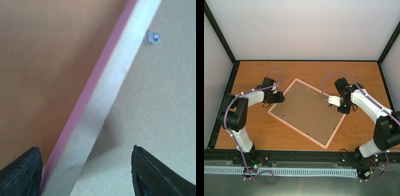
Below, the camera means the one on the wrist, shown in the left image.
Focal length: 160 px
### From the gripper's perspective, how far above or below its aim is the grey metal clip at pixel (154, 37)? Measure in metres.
0.063 metres up

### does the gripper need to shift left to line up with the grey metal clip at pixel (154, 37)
No

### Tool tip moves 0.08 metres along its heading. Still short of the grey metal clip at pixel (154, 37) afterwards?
No

